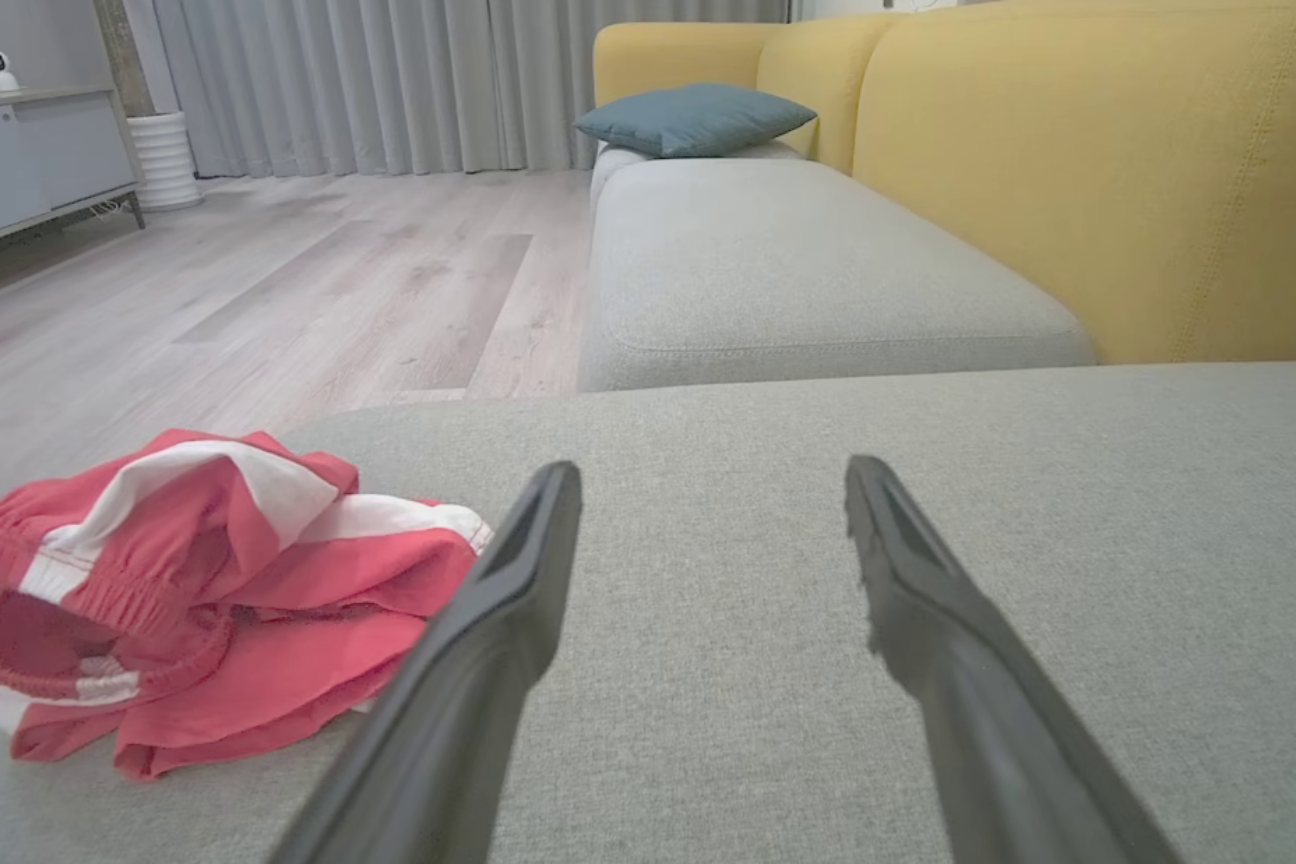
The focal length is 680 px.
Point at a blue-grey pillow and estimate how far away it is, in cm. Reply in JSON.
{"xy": [700, 120], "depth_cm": 166.2}
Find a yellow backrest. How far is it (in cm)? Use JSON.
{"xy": [1203, 148], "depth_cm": 64.2}
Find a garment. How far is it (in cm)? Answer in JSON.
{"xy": [222, 588], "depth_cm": 25.0}
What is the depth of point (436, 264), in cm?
208.4
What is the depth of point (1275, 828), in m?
0.222
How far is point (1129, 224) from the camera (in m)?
0.736
